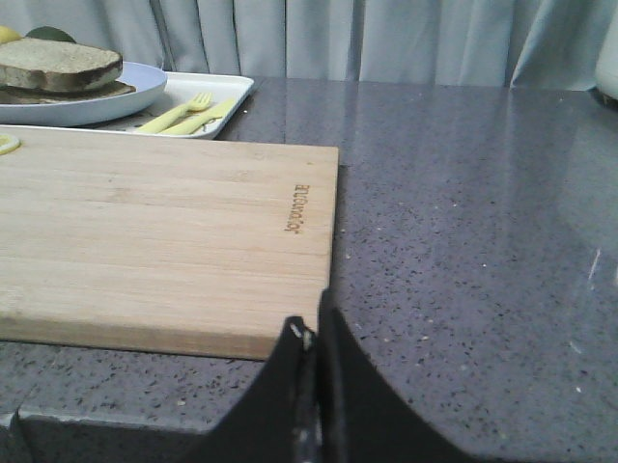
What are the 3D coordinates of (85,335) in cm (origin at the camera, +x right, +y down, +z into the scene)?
(-9.7, 5.1, 21.2)

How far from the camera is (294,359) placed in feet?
0.296

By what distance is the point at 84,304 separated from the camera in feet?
0.712

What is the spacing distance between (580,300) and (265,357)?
0.174 meters

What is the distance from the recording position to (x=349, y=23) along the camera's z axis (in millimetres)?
696

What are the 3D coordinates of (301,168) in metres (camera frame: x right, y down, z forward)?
(-0.003, -0.040, 0.368)

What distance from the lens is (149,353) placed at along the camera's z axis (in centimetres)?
21.4

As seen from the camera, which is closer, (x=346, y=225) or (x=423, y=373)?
(x=423, y=373)

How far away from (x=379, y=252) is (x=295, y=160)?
12.2 cm

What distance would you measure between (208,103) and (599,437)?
49.0 centimetres

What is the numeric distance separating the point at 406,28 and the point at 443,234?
0.485 meters

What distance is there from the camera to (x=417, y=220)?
33.4 cm

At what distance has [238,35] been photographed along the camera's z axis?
2.378 ft

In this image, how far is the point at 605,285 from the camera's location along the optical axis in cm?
27.1

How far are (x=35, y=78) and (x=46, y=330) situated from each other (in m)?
0.341

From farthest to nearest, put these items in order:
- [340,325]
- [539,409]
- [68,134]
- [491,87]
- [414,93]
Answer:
[491,87], [414,93], [68,134], [539,409], [340,325]

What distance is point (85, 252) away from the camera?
25.4cm

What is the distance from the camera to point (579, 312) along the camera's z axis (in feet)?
0.820

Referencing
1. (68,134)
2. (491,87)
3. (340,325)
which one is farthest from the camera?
(491,87)

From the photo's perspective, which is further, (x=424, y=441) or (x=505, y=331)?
(x=505, y=331)

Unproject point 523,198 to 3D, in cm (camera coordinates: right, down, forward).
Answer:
(17.0, -1.7, 37.3)

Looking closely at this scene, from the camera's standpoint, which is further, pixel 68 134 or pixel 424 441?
pixel 68 134

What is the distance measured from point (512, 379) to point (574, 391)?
2.5cm
